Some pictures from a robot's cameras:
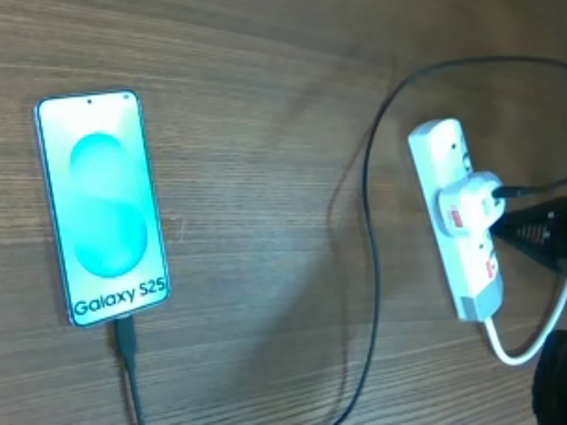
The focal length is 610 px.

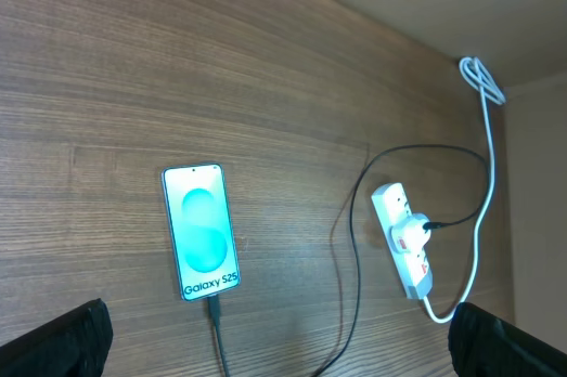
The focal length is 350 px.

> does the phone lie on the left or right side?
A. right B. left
B.
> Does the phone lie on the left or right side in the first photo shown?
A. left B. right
A.
